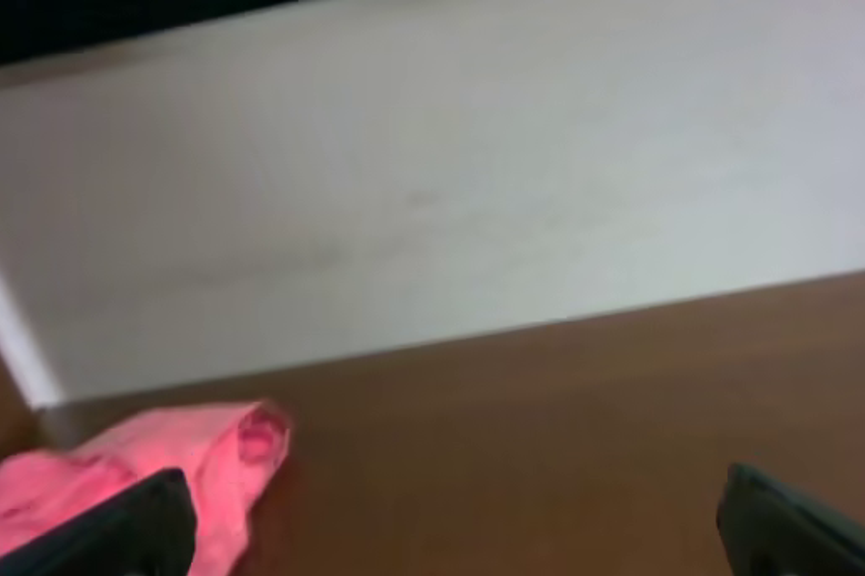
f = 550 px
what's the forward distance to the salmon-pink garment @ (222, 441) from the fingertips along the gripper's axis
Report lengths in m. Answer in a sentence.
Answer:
The approach depth from the fingertips to the salmon-pink garment @ (222, 441) is about 0.262 meters.
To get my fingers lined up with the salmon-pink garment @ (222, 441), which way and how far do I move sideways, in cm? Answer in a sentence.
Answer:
The lateral move that lines the hand up with the salmon-pink garment @ (222, 441) is 18.7 centimeters to the left.
